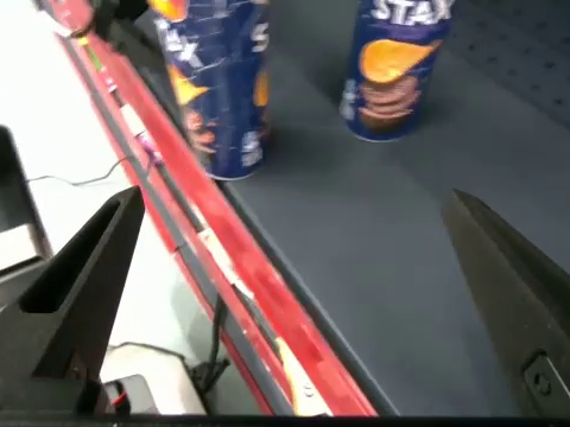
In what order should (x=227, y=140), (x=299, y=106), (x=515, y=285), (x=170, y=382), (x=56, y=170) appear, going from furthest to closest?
(x=56, y=170)
(x=170, y=382)
(x=299, y=106)
(x=227, y=140)
(x=515, y=285)

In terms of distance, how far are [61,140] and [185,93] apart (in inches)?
56.98

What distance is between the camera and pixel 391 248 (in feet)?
0.920

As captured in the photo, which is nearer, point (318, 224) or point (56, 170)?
point (318, 224)

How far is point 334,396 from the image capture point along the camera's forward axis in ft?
0.826

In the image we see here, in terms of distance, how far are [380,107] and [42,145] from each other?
1515mm

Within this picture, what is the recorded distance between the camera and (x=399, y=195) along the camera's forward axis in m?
0.305

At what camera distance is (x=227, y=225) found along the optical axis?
30.6 centimetres

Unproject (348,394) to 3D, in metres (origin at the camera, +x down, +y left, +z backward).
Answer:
(0.111, -0.038, -0.240)

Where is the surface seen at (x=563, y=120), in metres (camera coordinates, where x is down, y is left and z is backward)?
(-0.081, -0.240, -0.351)

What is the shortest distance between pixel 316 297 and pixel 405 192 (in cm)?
11.1

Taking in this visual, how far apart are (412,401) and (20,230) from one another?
0.473 m

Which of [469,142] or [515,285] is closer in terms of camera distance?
[515,285]

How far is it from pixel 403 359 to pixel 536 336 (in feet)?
0.559

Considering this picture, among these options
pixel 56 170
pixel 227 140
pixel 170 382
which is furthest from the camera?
pixel 56 170

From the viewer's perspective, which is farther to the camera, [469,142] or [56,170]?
[56,170]

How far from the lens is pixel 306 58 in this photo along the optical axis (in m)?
0.395

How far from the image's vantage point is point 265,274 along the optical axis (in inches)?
10.98

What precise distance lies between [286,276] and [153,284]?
1031 mm

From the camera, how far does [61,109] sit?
150.7cm

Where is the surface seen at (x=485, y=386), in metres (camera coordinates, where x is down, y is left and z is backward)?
(0.101, -0.116, -0.234)

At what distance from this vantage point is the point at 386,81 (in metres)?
0.285

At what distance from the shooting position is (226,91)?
0.233 m
